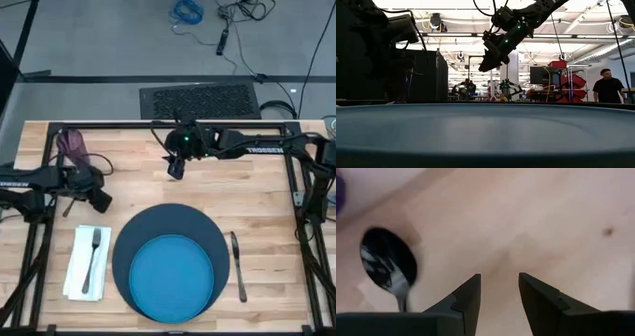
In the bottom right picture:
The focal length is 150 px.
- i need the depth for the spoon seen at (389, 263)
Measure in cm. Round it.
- Maybe 11 centimetres.
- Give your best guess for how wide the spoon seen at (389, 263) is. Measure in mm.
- Just about 52 millimetres.
